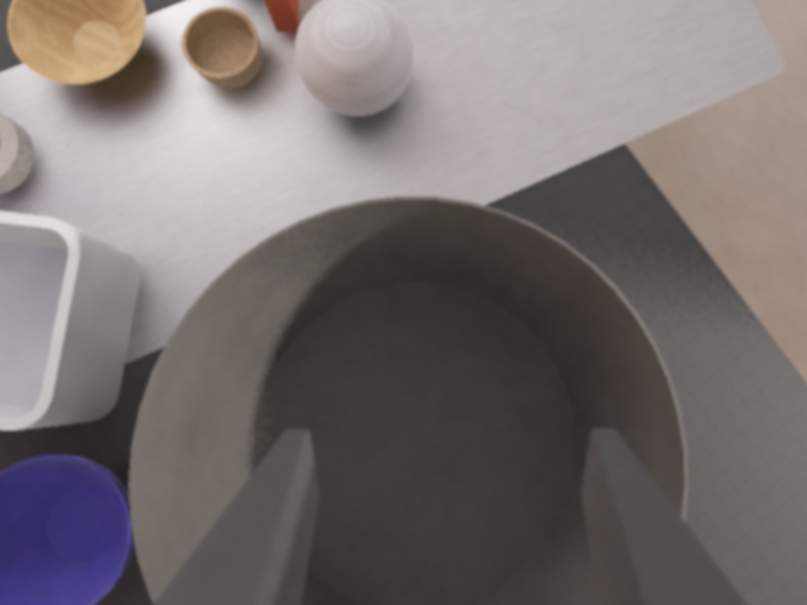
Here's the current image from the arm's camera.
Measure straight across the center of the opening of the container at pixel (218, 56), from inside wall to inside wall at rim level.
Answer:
approximately 4.3 centimetres
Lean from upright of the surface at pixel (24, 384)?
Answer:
approximately 90 deg
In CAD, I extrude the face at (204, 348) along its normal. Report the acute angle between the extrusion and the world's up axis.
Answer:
approximately 85 deg
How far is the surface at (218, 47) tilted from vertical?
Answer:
approximately 90 deg
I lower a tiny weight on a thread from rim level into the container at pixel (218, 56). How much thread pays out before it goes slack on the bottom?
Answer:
approximately 1.9 centimetres
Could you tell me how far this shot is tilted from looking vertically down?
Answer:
approximately 7 deg
